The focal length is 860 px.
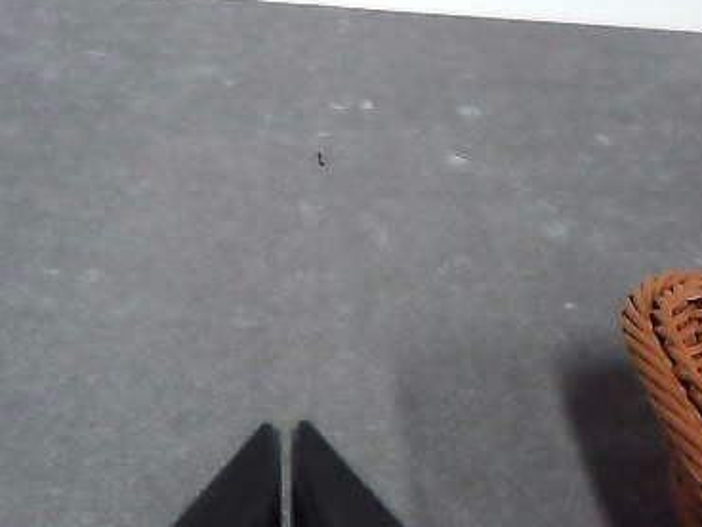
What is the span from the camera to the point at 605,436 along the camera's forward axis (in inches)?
12.71

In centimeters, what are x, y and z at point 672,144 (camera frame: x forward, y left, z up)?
(55.2, -19.9, 7.4)

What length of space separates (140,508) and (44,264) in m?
0.145

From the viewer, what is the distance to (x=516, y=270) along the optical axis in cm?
41.0

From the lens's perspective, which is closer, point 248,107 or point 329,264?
point 329,264

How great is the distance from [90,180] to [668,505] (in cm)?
30.3

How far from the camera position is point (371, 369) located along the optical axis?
1.112 ft

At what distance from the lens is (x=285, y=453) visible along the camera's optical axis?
0.381 ft

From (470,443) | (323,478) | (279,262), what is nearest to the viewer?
(323,478)

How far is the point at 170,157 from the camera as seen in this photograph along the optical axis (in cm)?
46.9

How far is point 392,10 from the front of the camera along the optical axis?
737mm

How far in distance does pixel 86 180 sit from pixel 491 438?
24.6 centimetres

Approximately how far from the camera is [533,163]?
50.8cm

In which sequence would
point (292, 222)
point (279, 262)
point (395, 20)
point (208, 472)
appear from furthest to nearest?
point (395, 20)
point (292, 222)
point (279, 262)
point (208, 472)

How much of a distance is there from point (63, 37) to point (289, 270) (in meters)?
0.332

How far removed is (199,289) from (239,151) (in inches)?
5.35

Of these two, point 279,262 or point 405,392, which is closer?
point 405,392

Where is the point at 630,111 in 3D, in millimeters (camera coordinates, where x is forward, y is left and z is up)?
(590, -186, 102)

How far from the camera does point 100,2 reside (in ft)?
2.257

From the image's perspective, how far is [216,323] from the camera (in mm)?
351

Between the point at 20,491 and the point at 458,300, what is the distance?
0.198 meters

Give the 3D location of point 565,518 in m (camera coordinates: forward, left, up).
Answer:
(0.288, -0.069, -0.082)
